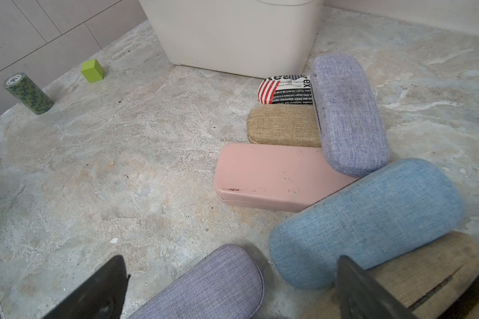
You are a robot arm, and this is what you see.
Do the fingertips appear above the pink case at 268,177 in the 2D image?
no
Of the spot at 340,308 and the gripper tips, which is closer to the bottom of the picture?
the spot at 340,308
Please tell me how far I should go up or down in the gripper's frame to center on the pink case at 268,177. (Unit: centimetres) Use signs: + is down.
+6.2
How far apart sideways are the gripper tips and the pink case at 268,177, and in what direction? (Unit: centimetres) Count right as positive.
+4.6
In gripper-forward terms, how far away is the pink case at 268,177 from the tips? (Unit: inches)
5.8
